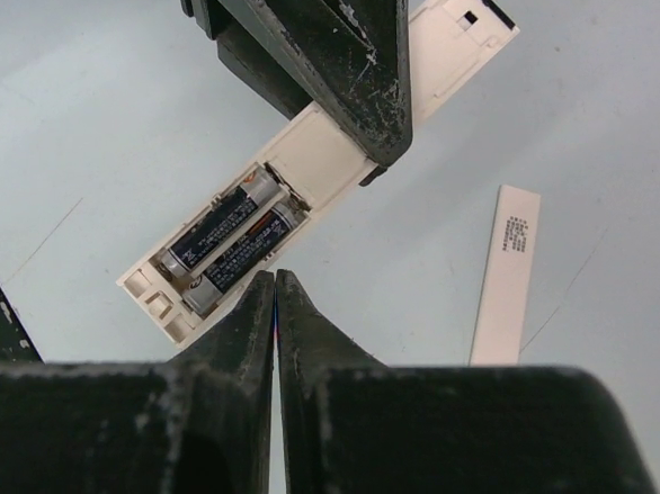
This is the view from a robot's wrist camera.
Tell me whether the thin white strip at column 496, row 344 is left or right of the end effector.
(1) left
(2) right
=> (2) right
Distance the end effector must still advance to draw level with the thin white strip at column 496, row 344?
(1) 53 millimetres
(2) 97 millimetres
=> (1) 53 millimetres
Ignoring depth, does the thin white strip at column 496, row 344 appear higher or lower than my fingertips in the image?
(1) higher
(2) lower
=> (2) lower
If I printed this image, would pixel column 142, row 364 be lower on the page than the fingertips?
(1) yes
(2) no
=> (1) yes
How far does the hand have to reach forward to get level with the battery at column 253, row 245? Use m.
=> 0.006 metres
